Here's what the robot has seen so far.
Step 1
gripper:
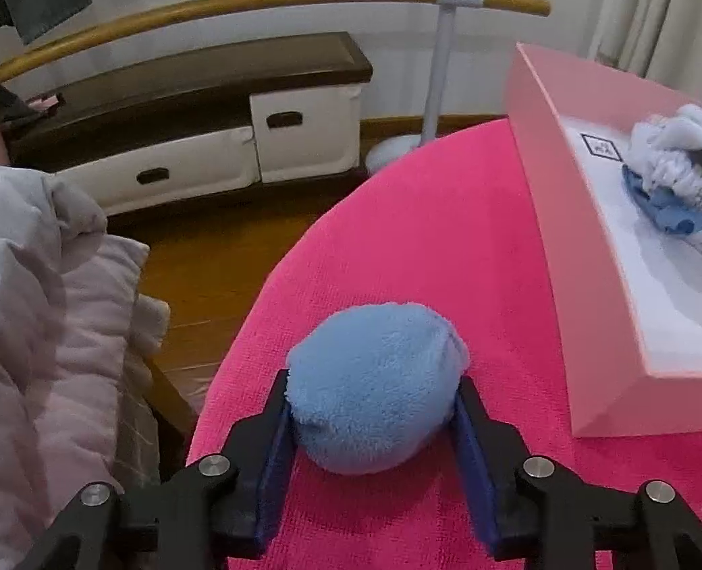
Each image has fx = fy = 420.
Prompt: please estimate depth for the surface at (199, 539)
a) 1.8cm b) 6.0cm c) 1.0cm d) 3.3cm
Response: b

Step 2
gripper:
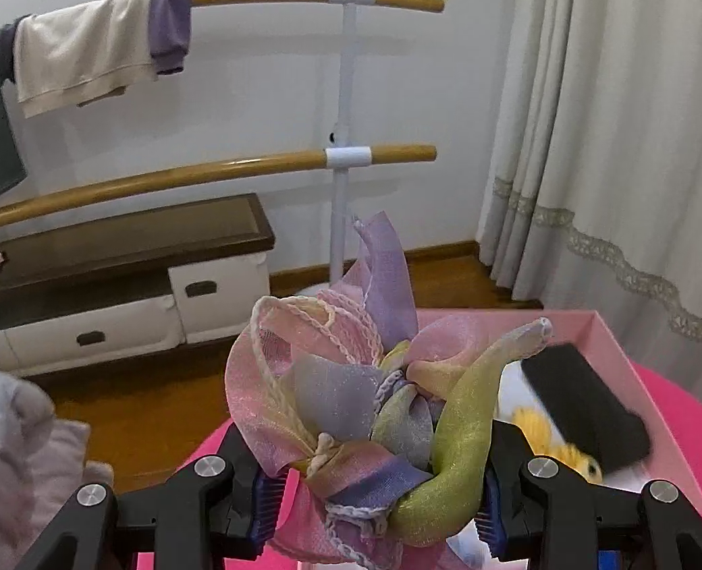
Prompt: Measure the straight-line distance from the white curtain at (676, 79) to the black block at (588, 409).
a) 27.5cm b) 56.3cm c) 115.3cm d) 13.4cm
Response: c

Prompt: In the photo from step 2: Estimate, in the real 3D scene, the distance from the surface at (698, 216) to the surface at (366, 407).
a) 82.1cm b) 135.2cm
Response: b

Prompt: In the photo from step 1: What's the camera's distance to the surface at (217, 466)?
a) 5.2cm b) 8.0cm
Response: b

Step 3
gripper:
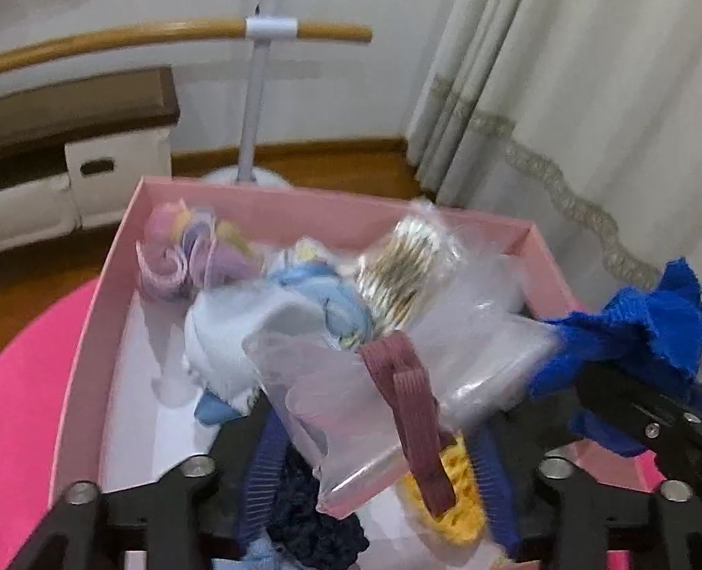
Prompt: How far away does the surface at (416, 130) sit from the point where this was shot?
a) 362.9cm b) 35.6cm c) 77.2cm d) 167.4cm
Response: d

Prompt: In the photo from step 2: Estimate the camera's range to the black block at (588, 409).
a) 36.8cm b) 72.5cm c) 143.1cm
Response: a

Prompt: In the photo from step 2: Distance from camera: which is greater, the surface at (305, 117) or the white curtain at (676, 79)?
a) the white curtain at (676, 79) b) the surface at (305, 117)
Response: b

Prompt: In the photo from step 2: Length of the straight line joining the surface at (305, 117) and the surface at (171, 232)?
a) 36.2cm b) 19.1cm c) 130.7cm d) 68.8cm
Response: d

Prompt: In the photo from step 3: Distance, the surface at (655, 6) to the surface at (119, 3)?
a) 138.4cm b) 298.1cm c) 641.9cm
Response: a

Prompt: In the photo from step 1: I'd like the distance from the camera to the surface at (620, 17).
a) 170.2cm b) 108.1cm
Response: b

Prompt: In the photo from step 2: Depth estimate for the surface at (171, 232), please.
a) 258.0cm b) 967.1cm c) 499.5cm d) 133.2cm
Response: d

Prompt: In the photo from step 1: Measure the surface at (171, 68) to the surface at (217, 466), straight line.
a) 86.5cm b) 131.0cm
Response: b

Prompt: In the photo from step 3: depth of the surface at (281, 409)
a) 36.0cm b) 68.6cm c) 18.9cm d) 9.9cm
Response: d

